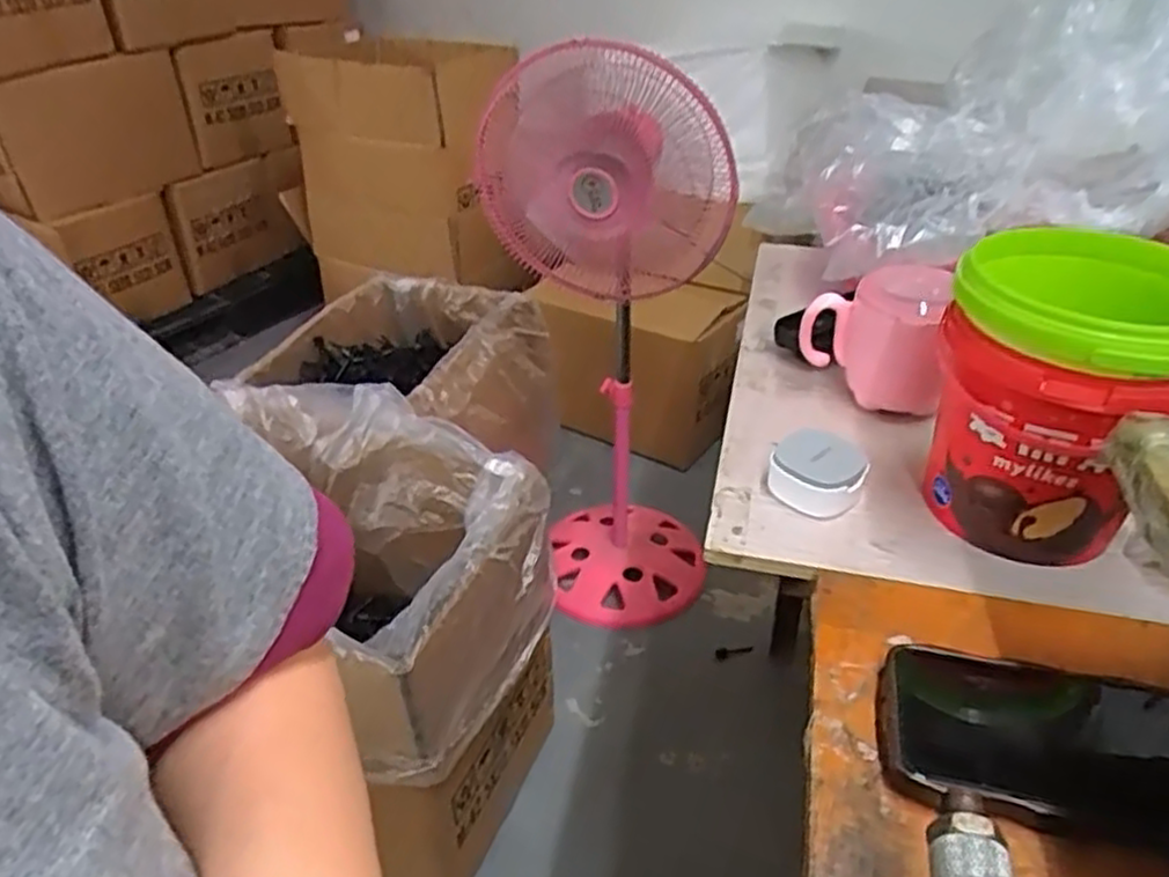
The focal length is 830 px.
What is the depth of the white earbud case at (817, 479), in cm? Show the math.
Edges: (769, 457), (862, 488)
Physical span ≈ 6.2 cm
Span in the image = sqrt((862 - 769)^2 + (488 - 457)^2) = 98 px
Depth = focal length * physical span / span in the image = 830 * 6.2 / 98 = 52.5 cm
